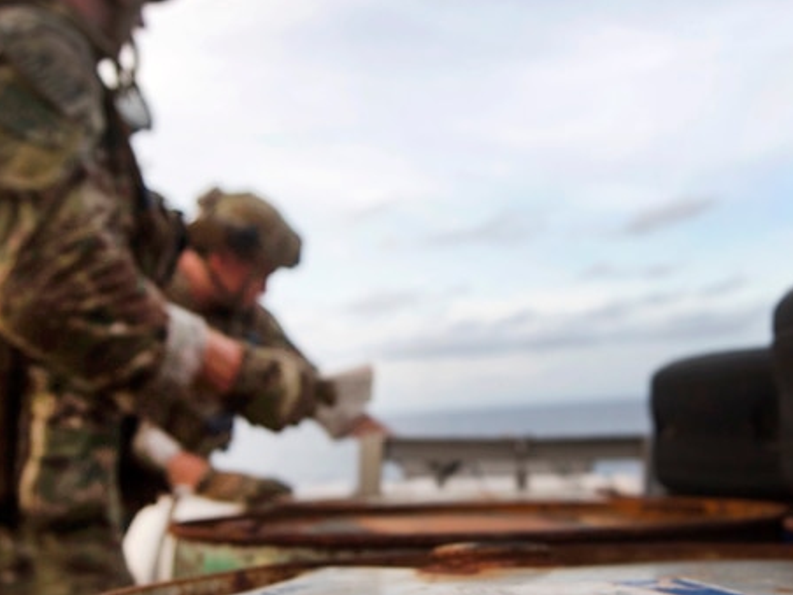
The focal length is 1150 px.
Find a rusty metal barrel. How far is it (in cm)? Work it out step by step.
Location: (457, 530)
Edges: (176, 541), (783, 513)
Apparent span = √((783 - 176)² + (541 - 513)²) = 608 px
True span ≈ 64.4 cm
Distance from the camera = focal length · true span / apparent span = 1150 · 64.4 / 608 = 121.8 cm
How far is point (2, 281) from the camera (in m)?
1.162
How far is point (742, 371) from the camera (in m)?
1.240
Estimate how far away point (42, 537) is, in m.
1.328
